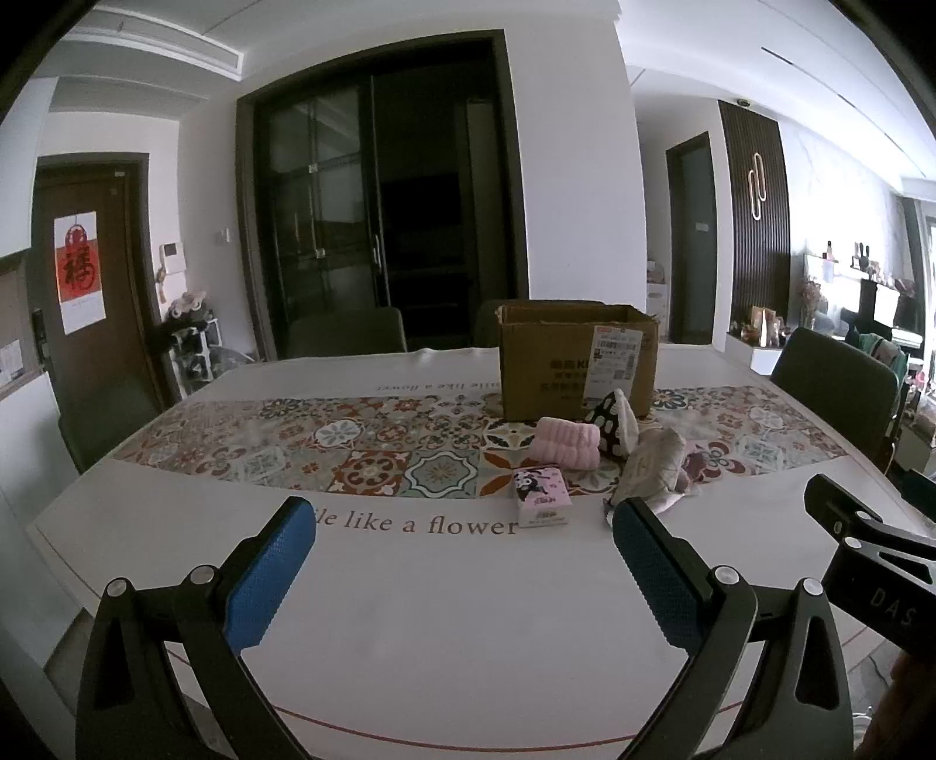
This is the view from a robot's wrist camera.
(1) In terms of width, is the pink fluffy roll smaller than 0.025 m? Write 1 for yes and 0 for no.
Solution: 0
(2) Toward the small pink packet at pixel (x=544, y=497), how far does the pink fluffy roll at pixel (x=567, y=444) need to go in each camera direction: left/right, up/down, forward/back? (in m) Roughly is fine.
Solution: left by 0.04 m, down by 0.05 m and back by 0.05 m
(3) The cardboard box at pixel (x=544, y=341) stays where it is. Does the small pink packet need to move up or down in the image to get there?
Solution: up
